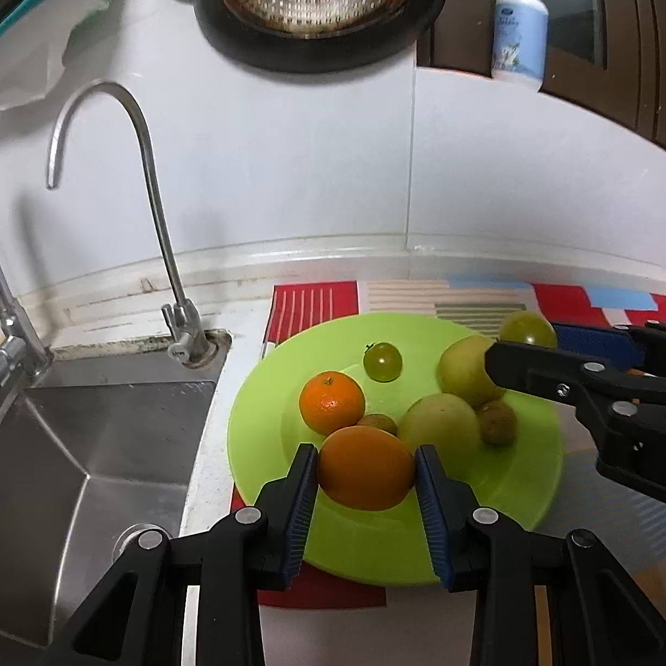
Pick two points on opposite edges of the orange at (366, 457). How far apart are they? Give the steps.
True size ≈ 2.9 cm
Opposite edges: (366, 426), (366, 510)
Size in the image = 510 − 426 = 84 px
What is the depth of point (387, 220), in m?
0.324
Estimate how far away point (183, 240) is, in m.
0.311
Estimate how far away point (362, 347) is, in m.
0.265
